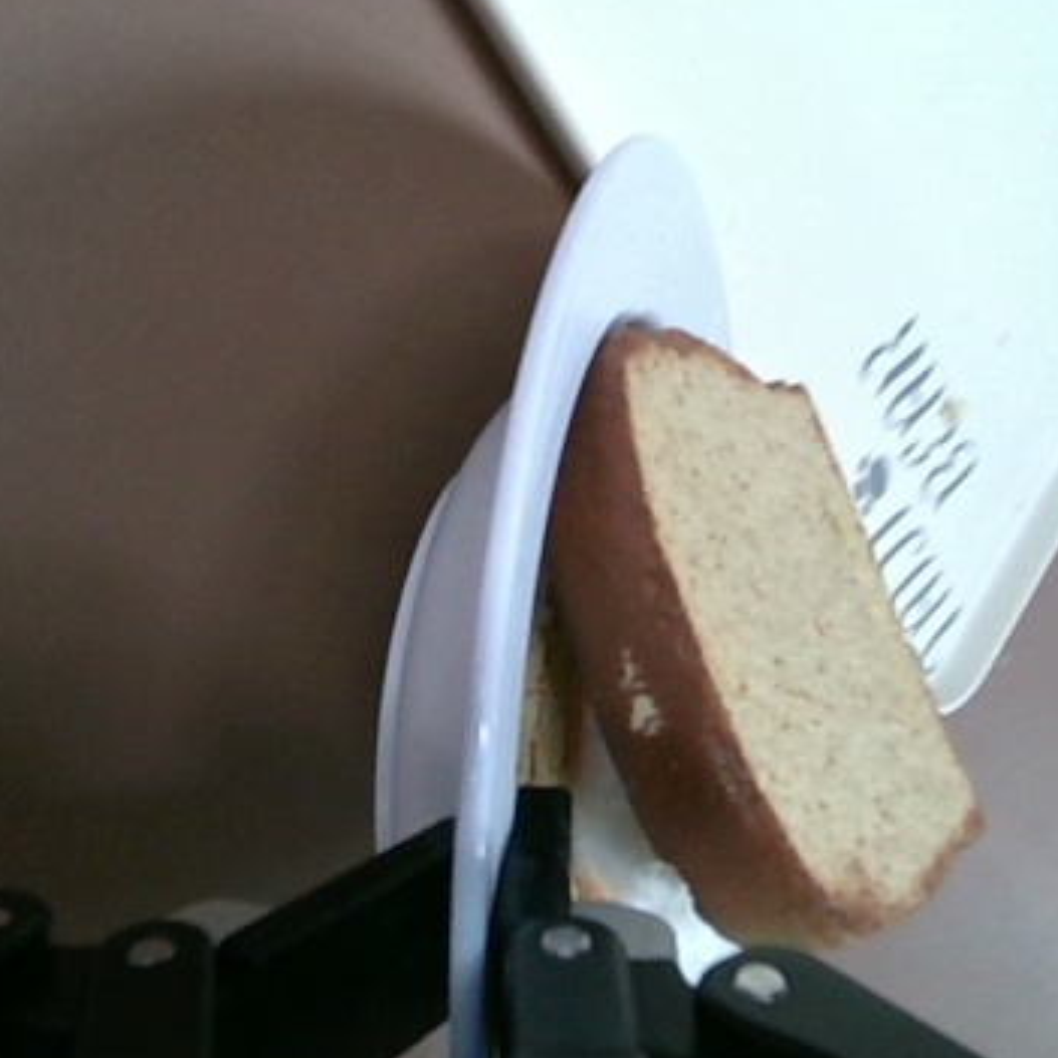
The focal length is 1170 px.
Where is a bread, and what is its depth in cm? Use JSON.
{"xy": [749, 670], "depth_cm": 17.4}
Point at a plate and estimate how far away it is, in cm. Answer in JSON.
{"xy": [634, 260], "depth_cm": 19.6}
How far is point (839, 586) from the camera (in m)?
0.206
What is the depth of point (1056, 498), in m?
0.463
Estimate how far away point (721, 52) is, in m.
0.293
